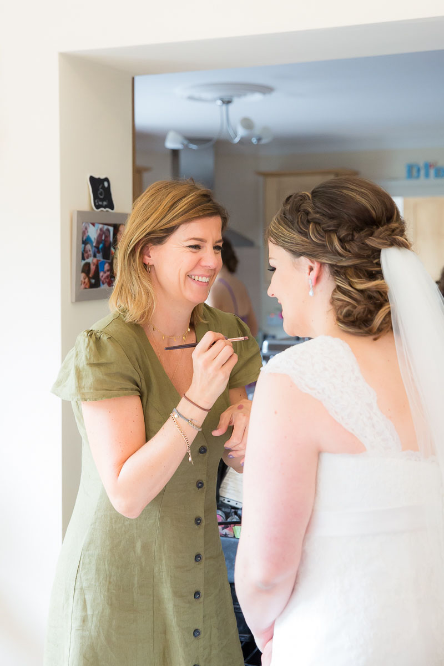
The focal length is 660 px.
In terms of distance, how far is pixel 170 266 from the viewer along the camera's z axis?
1.43 metres

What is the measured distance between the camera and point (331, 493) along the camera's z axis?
3.29 feet

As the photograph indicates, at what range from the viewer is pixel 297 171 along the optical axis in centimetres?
697

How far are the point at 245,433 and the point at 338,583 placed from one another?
47 cm

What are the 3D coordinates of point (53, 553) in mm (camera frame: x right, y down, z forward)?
(-525, 684, 2039)

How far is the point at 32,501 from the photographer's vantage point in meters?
2.05

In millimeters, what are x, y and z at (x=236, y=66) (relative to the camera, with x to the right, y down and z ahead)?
(43, -814, 2004)

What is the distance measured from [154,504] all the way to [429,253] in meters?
5.61

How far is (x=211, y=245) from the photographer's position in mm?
1457

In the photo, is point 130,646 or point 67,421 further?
point 67,421

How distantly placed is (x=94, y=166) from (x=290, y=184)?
4.91m

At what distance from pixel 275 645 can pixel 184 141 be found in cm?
467

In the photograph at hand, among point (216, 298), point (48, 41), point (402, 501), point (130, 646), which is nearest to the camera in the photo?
point (402, 501)

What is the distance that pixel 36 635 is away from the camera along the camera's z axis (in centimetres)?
207

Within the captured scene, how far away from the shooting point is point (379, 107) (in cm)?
520

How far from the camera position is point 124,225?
7.34 ft

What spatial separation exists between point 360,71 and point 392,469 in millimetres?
3669

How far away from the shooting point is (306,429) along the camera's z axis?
979 mm

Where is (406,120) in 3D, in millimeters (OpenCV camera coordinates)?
(1601, -1847, 5695)

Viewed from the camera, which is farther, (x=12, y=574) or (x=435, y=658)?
(x=12, y=574)

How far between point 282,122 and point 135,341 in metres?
4.86

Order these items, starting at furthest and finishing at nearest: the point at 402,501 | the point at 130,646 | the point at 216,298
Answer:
1. the point at 216,298
2. the point at 130,646
3. the point at 402,501

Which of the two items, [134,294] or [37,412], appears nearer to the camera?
[134,294]
